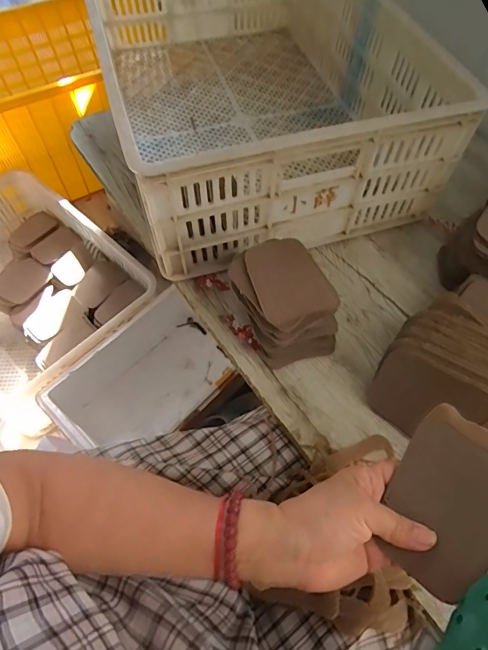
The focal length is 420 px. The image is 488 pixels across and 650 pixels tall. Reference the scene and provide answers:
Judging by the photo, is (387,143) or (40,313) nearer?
(387,143)

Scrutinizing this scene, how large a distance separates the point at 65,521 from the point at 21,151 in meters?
1.302

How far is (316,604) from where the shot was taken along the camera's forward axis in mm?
381

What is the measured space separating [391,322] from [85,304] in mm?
806

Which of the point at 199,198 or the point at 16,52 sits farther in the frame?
the point at 16,52

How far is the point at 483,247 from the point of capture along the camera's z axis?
0.476m

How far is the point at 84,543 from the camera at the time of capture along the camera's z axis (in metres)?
0.300

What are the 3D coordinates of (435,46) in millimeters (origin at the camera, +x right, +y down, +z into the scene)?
(251, -365, 523)

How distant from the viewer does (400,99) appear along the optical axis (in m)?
0.606

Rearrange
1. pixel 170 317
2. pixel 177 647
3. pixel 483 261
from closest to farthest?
1. pixel 177 647
2. pixel 483 261
3. pixel 170 317

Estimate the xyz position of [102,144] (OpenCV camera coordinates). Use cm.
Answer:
(-24.0, -30.9, 70.5)

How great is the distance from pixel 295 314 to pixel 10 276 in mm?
1017

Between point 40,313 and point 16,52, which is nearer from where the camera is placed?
point 40,313

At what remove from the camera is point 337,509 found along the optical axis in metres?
0.294

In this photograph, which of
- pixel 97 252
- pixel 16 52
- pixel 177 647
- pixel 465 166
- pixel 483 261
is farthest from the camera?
pixel 16 52

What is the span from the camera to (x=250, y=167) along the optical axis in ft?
1.429

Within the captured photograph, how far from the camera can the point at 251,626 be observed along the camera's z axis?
409 mm

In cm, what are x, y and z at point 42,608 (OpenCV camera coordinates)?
(-10.2, 14.3, 22.0)

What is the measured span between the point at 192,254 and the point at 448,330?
31.6cm

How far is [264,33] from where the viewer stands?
915 millimetres

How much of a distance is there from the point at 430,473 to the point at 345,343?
211mm

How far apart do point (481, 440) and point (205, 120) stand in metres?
0.665

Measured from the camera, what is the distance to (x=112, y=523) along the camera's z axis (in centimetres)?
30.5
